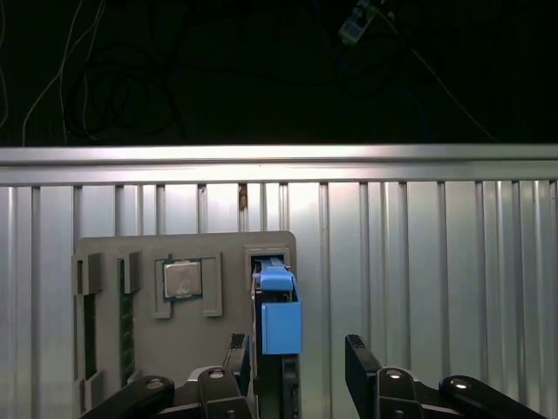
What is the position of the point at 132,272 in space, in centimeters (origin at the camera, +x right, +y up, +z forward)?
(-13.0, -5.2, 30.6)

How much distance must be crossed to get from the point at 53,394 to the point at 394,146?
0.408m

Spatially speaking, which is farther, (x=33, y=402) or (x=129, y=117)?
(x=129, y=117)

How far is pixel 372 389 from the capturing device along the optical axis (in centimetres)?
11.0

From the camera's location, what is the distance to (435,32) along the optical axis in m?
1.201

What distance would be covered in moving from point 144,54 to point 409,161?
1.125m

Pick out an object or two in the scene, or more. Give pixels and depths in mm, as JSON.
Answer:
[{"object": "processor chip", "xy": [180, 279], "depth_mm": 314}, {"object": "grey holder tray", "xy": [226, 253], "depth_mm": 325}, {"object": "disk", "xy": [279, 318], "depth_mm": 176}]

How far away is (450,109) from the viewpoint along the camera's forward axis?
1200 mm

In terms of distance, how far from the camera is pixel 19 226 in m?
0.327

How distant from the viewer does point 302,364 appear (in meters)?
0.335

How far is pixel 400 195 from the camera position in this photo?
0.348m

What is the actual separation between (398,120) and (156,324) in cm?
110.1

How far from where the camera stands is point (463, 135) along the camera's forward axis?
3.934 feet

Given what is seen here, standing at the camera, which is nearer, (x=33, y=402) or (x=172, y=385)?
(x=172, y=385)

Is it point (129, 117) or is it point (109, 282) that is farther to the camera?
point (129, 117)

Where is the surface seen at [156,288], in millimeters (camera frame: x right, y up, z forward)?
(-112, -68, 315)

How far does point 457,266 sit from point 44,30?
1.443 m

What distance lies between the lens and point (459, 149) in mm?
345
